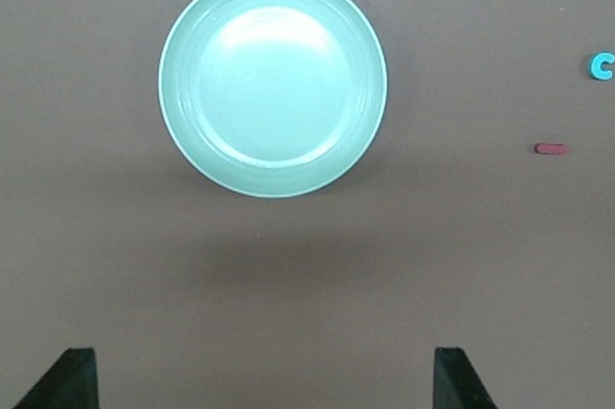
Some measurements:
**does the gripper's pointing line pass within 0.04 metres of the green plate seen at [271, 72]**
no

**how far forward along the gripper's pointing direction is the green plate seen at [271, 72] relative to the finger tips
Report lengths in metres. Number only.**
0.358

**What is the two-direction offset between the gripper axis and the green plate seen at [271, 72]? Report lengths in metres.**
left by 0.019 and up by 0.096

